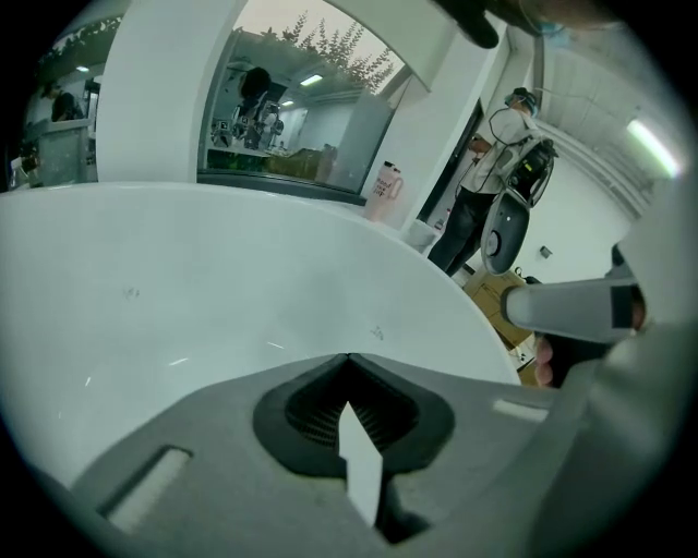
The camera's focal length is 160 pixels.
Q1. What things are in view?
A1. A gripper, a white basin-like surface, a pink tumbler, a window, a standing person, a cardboard box and a ceiling light.

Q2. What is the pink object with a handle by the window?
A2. It is a pink tumbler or mug with a handle.

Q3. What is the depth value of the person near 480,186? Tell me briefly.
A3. Roughly 709 mm from the viewpoint.

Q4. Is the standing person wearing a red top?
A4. No, the top is white.

